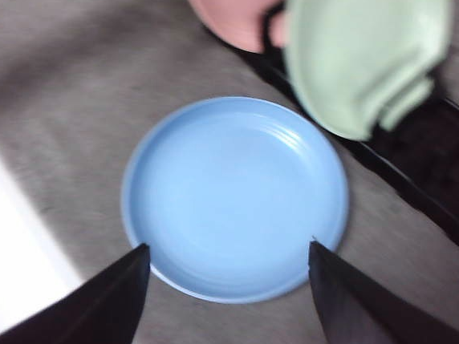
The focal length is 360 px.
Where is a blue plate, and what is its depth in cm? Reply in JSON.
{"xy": [234, 181], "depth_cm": 35.1}
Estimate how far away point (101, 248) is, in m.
0.331
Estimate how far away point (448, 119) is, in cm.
37.4
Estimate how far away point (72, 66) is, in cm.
42.1
